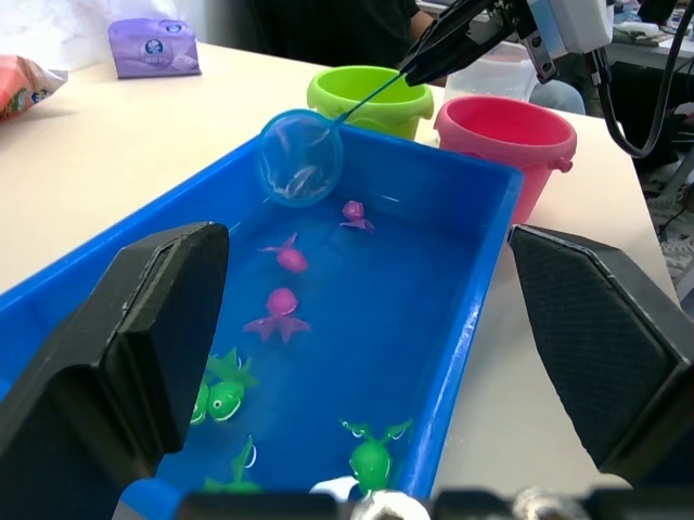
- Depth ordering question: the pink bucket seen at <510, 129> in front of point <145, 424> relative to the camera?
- Nope.
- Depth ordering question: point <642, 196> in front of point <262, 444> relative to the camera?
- Nope.
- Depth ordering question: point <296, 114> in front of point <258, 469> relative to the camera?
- Nope.
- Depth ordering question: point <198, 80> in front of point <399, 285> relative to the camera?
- Nope.
